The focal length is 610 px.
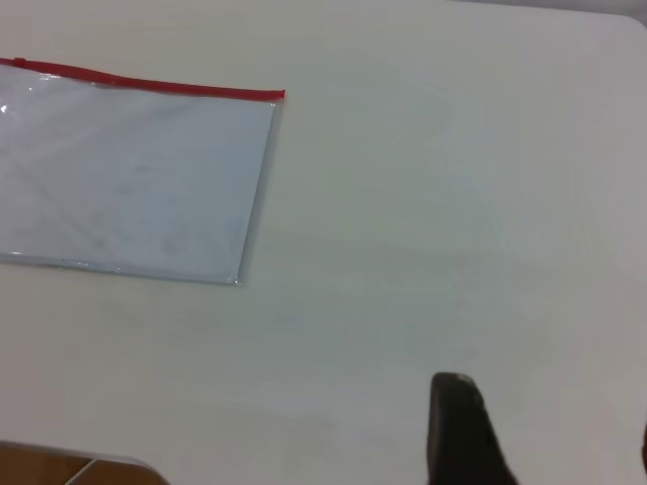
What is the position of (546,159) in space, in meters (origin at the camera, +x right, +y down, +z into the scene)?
(0.219, -0.085, 0.593)

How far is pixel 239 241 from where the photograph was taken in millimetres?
550

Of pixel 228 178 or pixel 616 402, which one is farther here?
pixel 228 178

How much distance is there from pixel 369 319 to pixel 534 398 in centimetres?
14.0

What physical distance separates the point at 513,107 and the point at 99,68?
43.6 centimetres

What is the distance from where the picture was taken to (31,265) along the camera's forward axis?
0.545 meters

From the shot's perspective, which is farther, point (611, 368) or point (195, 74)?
point (195, 74)

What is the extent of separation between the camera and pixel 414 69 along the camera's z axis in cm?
65.9

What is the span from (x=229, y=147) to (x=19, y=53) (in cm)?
27.6

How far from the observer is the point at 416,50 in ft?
2.208

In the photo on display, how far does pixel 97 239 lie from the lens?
0.554 m

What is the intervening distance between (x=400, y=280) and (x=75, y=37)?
459mm

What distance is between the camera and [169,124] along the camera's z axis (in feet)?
2.039

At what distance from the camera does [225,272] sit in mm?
535

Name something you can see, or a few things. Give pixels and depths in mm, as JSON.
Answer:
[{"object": "bag", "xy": [132, 172], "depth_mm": 592}]

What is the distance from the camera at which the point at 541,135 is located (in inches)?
23.93

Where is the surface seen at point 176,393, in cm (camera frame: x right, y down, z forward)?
(-11.1, 11.5, 48.5)
